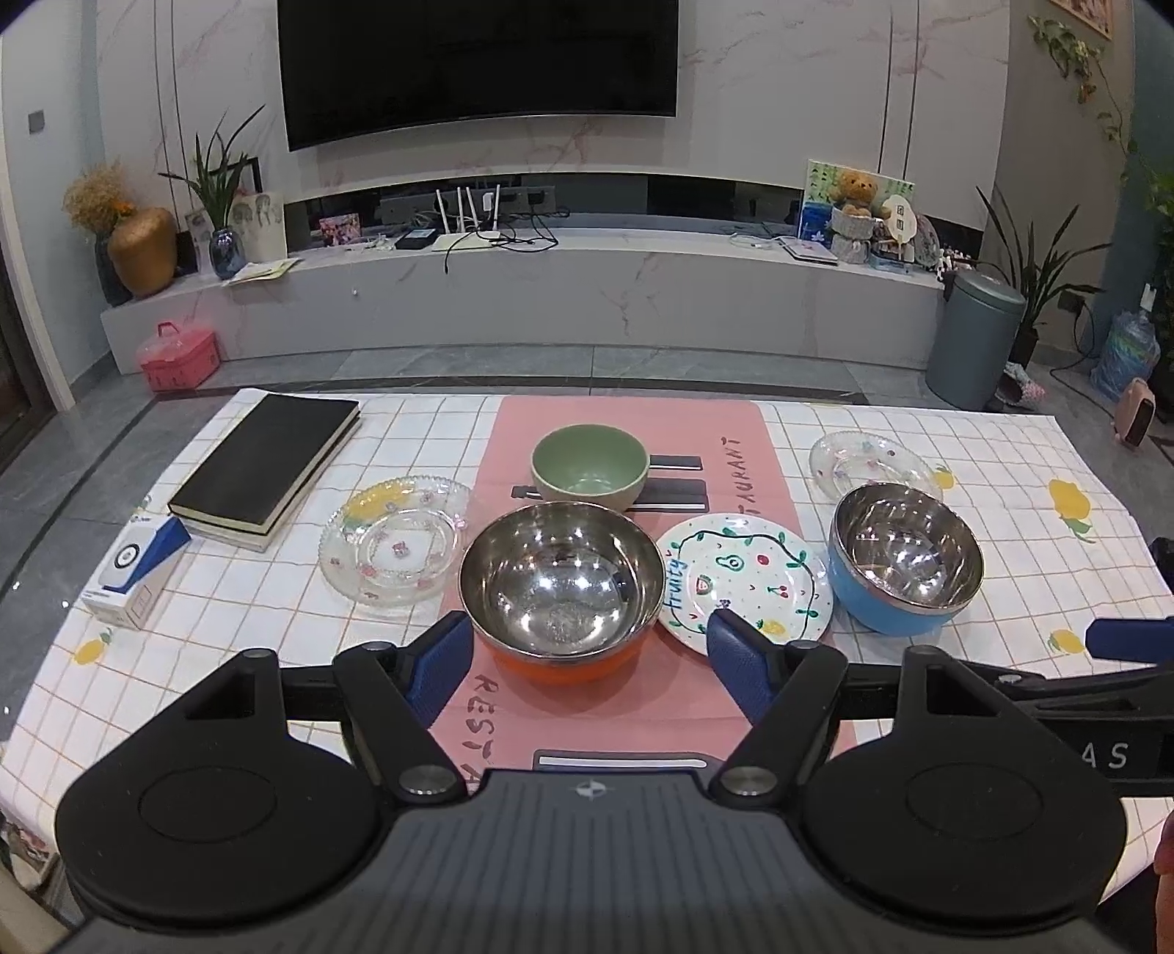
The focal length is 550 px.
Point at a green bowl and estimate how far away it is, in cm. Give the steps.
Position in the image: (588, 466)
Endpoints: (531, 454), (647, 475)
Apparent span = √((647 - 531)² + (475 - 454)²) = 118 px
Actual span ≈ 9.7 cm
Distance from the camera = focal length · actual span / apparent span = 550 · 9.7 / 118 = 45.2 cm
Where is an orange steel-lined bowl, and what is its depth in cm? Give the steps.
Position in the image: (560, 587)
Endpoints: (459, 593), (662, 593)
Apparent span = 662 - 459 = 203 px
Actual span ≈ 12.2 cm
Distance from the camera = focal length · actual span / apparent span = 550 · 12.2 / 203 = 33.1 cm
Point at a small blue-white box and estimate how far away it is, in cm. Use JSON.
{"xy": [136, 569], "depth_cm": 36.3}
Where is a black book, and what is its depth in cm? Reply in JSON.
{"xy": [268, 458], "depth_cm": 49.4}
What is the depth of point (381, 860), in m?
0.044
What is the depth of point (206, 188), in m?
1.319
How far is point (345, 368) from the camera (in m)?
1.536
